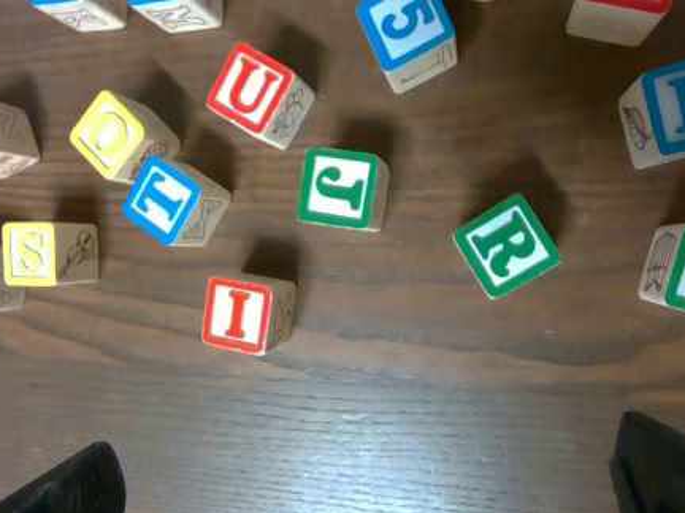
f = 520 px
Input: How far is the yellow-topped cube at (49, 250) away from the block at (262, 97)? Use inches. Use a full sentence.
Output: Taking depth into account, the yellow-topped cube at (49, 250) and the block at (262, 97) are 4.9 inches apart.
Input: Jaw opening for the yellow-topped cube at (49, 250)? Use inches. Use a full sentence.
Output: The yellow-topped cube at (49, 250) is approximately 1.1 inches in width.
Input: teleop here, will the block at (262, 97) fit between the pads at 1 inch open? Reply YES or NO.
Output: NO
